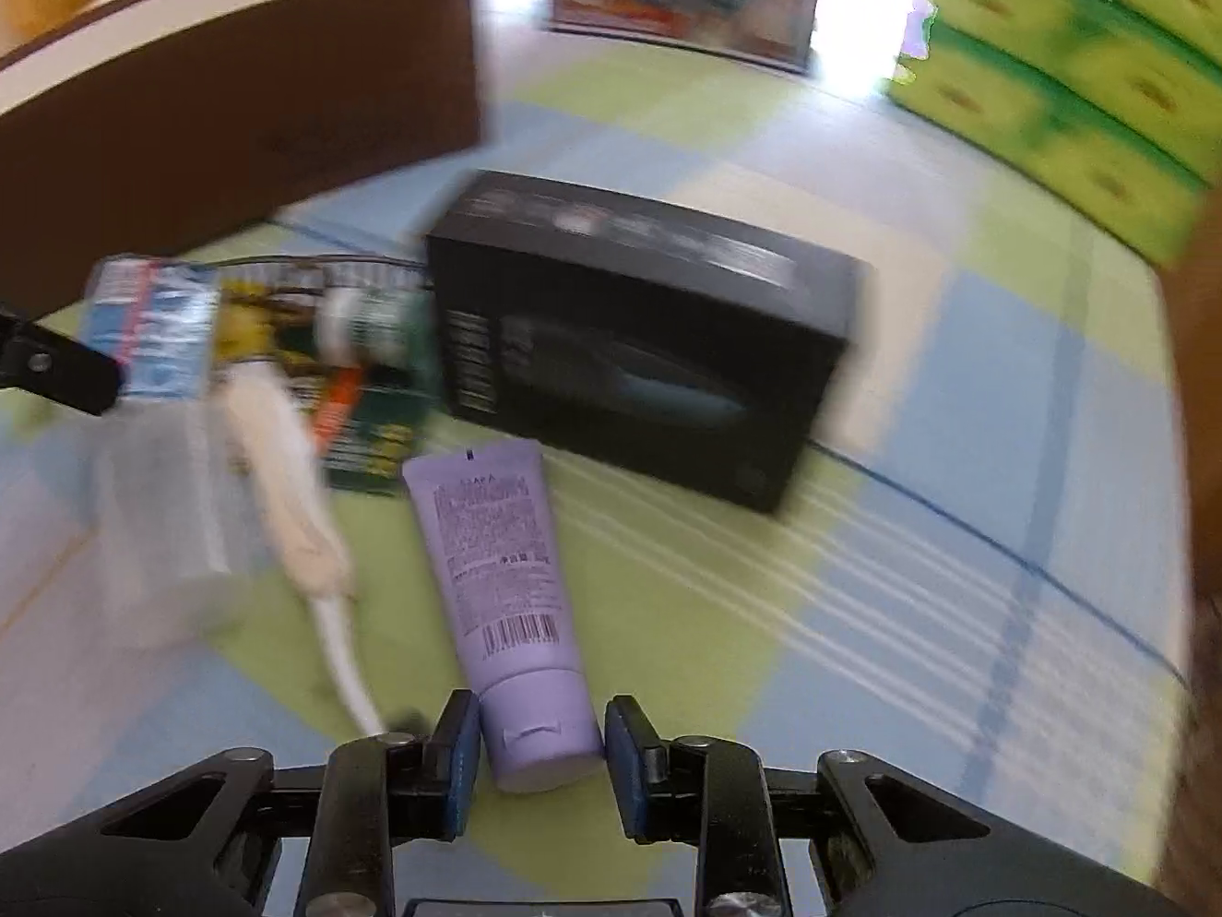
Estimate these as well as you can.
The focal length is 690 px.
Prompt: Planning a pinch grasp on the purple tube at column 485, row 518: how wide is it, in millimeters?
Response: 28 mm

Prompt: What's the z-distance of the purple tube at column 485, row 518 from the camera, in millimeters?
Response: 185 mm

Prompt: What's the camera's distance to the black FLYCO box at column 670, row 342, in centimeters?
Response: 17.8 cm

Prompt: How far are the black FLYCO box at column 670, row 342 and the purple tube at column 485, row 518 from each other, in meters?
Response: 0.069 m

